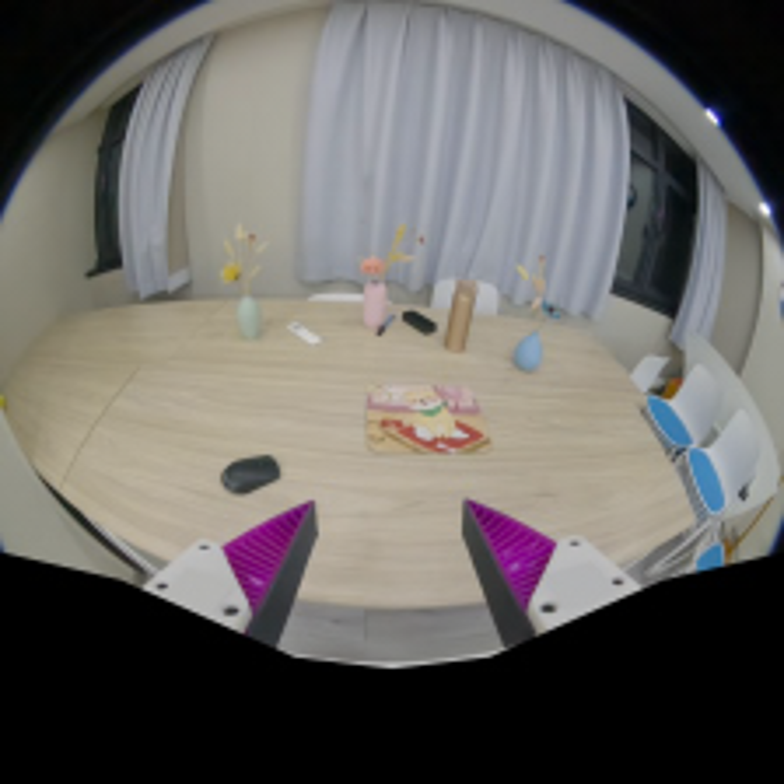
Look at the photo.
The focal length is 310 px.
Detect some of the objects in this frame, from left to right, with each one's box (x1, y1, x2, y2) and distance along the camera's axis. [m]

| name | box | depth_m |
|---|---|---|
| black computer mouse | [220, 455, 280, 494] | 0.465 |
| yellow flower | [220, 262, 242, 284] | 0.709 |
| green vase | [238, 298, 262, 340] | 0.802 |
| pink vase | [364, 280, 388, 329] | 0.875 |
| colorful cartoon placemat | [368, 385, 490, 455] | 0.654 |
| white chair | [430, 280, 500, 315] | 1.490 |
| brown cylindrical bottle | [444, 280, 476, 354] | 0.792 |
| blue vase | [514, 332, 542, 371] | 0.815 |
| white chair | [630, 354, 668, 392] | 1.223 |

